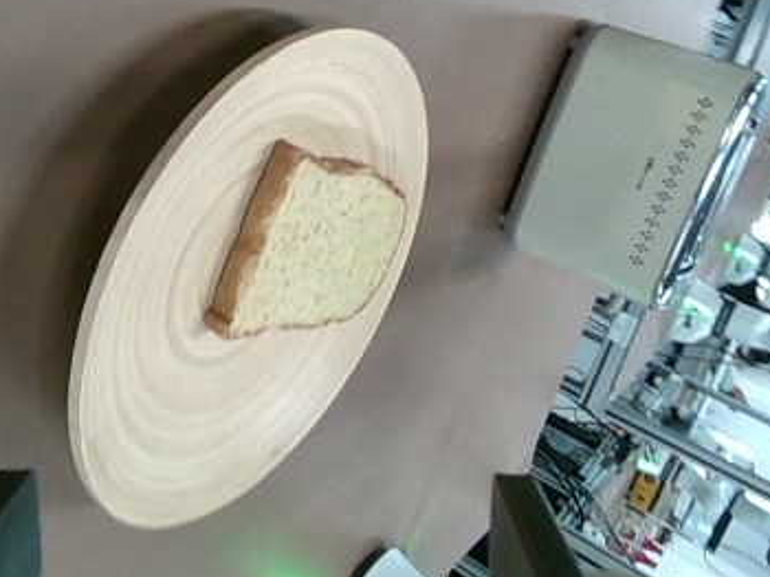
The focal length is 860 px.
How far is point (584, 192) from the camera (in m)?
0.84
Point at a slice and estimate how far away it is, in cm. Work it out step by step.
Pixel: (317, 243)
Edges: (283, 327), (348, 161)
Size in the image = √((348 - 283)² + (327 - 161)²) = 178 px
Physical size ≈ 10.9 cm
Distance = focal length × physical size / size in the image = 860 × 10.9 / 178 = 52.7 cm
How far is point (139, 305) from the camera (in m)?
0.42
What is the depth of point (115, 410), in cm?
42.6
